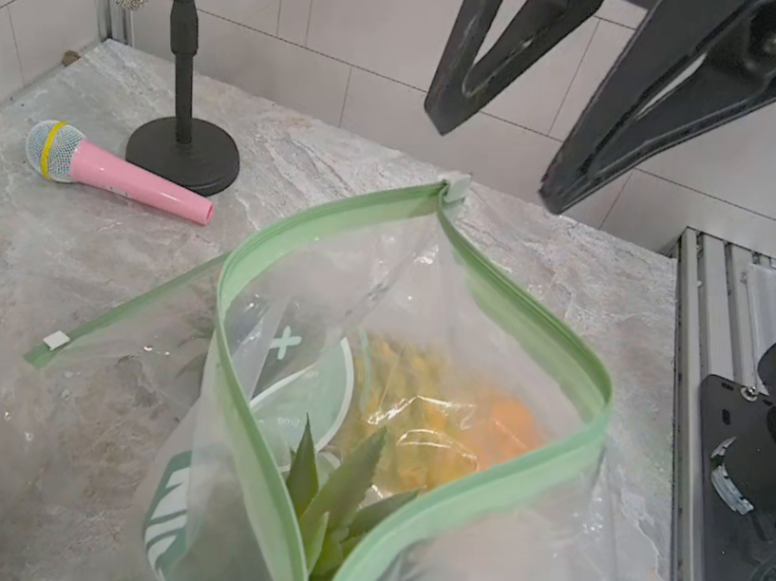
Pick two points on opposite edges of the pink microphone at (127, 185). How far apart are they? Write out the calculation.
True size ≈ 16.8 cm
Opposite edges: (28, 136), (203, 223)
Size in the image = sqrt((203 - 28)^2 + (223 - 136)^2) = 195 px
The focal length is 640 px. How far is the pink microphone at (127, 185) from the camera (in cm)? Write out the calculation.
Depth = focal length * true size / size in the image = 640 * 16.8 / 195 = 55.1 cm
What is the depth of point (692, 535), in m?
0.451
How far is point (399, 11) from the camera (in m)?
0.670
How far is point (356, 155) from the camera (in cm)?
69.5
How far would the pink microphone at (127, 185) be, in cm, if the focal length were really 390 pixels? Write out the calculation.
Depth = focal length * true size / size in the image = 390 * 16.8 / 195 = 33.6 cm
